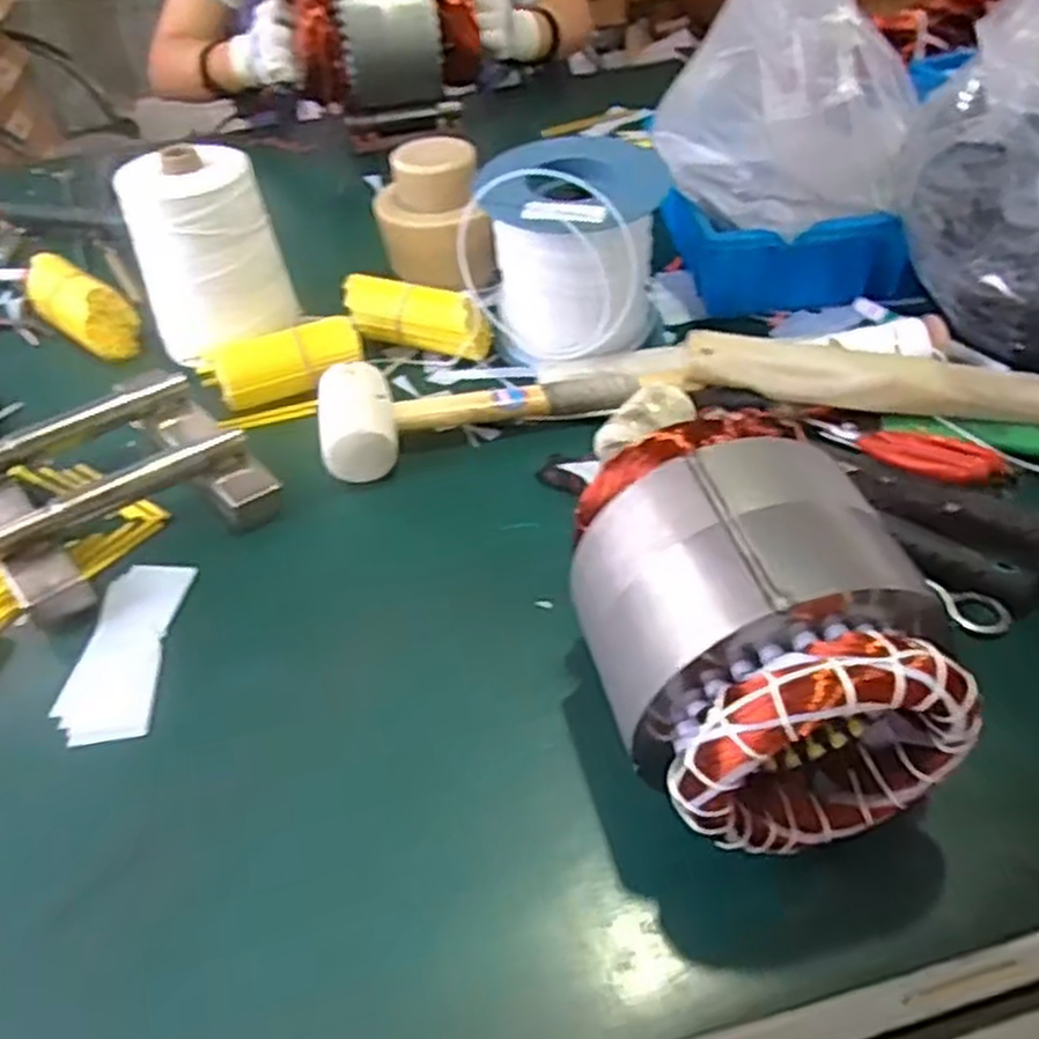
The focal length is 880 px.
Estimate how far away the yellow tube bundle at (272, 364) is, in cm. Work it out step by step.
Opposite edges: (214, 383), (362, 342)
Physical span: about 12.6 cm
Apparent span = sqrt((362 - 214)^2 + (383 - 342)^2) = 154 px
Depth = focal length * physical span / apparent span = 880 * 12.6 / 154 = 72.0 cm
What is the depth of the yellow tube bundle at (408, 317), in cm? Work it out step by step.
Opposite edges: (343, 305), (493, 332)
Physical span: about 13.1 cm
Apparent span = sqrt((493 - 343)^2 + (332 - 305)^2) = 152 px
Depth = focal length * physical span / apparent span = 880 * 13.1 / 152 = 75.8 cm
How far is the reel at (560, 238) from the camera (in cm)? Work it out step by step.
Opposite edges: (572, 136), (572, 362)
Physical span: about 19.1 cm
Apparent span = 362 - 136 = 226 px
Depth = focal length * physical span / apparent span = 880 * 19.1 / 226 = 74.4 cm
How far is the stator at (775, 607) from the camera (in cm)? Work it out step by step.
Opposite edges: (660, 431), (862, 833)
Physical span: about 22.4 cm
Apparent span = sqrt((862 - 660)^2 + (833 - 431)^2) = 450 px
Depth = focal length * physical span / apparent span = 880 * 22.4 / 450 = 43.8 cm
